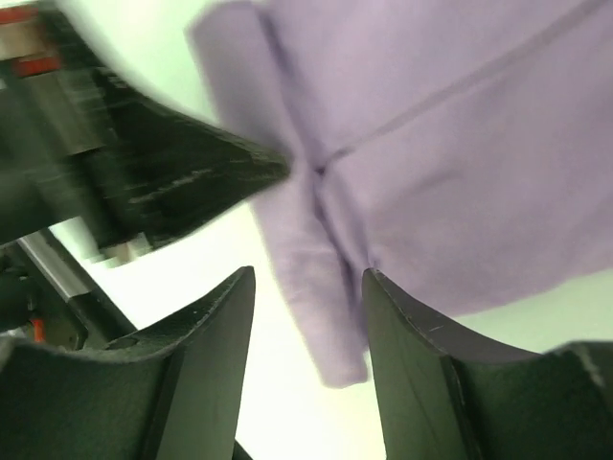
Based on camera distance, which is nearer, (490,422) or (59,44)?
(490,422)

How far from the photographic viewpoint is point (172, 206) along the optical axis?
0.18m

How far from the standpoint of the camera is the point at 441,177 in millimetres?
193

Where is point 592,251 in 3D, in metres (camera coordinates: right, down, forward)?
(0.125, 0.008, 0.165)

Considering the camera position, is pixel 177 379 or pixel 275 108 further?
pixel 275 108

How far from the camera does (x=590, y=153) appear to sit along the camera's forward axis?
0.16 m

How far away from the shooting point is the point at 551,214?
170 mm

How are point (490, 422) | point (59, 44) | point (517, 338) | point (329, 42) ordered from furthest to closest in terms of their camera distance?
point (329, 42), point (517, 338), point (59, 44), point (490, 422)

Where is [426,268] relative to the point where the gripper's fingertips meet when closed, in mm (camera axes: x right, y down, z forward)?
(63, 3, 52)

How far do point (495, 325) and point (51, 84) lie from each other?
0.23 m

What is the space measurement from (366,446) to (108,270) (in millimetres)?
277

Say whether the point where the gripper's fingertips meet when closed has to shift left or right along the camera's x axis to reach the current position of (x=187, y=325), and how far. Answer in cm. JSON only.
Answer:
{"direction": "left", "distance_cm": 2.8}

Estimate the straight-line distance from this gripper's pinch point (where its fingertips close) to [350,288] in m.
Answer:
0.08

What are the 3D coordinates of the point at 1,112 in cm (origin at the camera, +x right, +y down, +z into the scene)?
(-10.7, -4.1, 12.8)

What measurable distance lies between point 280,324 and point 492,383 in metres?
0.23

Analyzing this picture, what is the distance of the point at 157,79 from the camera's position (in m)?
0.30

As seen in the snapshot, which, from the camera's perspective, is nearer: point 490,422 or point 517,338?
point 490,422

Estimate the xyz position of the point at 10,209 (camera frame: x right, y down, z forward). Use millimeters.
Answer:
(-118, -9, 145)

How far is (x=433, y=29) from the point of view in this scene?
0.19 meters

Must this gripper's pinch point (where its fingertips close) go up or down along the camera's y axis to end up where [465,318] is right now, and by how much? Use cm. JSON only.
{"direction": "down", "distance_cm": 2.9}

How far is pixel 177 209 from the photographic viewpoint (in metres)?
0.18

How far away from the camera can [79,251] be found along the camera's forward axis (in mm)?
377

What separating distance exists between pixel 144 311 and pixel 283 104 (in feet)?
0.74

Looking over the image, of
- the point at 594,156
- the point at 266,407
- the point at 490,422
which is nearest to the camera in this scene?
the point at 490,422

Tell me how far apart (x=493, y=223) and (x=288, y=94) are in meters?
0.14

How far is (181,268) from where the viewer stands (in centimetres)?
30.8

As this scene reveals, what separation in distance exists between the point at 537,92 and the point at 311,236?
13.6 centimetres
